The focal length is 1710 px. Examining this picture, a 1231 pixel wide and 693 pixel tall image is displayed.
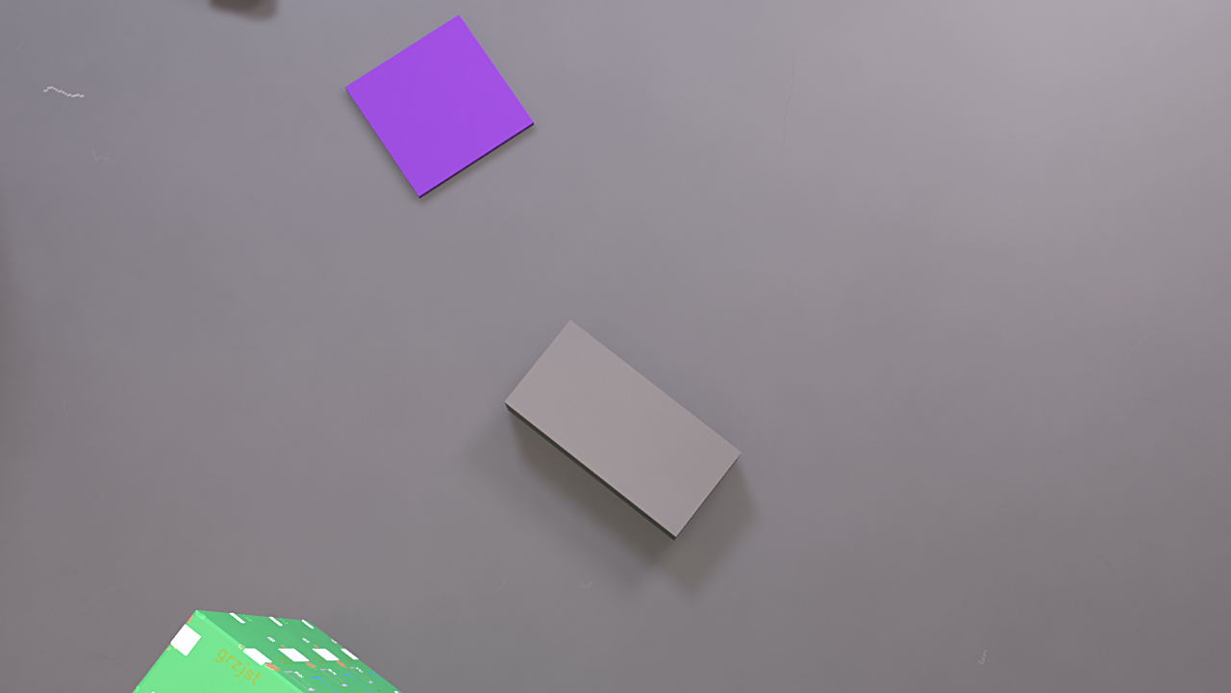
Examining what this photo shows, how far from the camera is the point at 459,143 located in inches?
23.64

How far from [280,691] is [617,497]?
188 mm

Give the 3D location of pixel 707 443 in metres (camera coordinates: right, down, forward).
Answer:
(0.030, 0.032, 0.565)

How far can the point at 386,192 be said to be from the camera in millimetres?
600

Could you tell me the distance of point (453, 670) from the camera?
1.875 ft

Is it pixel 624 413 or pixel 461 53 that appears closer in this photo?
pixel 624 413

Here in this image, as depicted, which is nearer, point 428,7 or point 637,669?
point 637,669

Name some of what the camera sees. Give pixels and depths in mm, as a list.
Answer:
- tile (439, 106): 603 mm

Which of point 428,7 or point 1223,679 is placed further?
point 428,7

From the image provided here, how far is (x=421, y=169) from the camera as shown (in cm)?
59.9

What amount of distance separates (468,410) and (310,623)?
8.9cm

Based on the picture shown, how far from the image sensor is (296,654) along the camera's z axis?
474mm

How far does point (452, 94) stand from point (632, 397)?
5.05 inches

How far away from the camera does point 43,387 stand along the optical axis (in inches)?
23.16

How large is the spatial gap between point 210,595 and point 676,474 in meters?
0.163

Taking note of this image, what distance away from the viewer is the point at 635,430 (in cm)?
56.5

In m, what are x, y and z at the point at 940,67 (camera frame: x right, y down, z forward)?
(0.116, -0.099, 0.608)

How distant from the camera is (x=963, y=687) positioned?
0.571m
